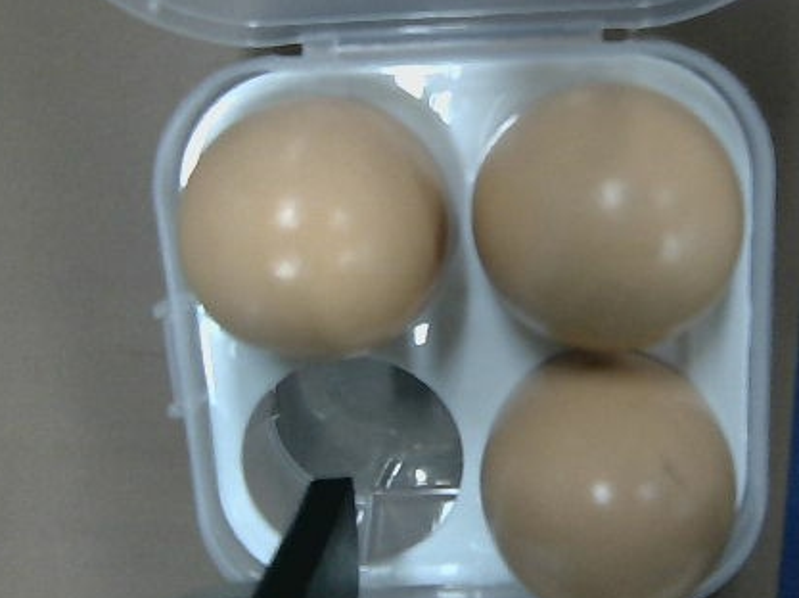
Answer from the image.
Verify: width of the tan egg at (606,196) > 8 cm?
no

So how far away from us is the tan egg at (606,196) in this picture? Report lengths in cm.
around 12.3 cm

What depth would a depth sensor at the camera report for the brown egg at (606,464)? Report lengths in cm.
around 13.6 cm

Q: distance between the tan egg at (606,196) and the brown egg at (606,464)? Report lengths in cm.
around 4.3 cm

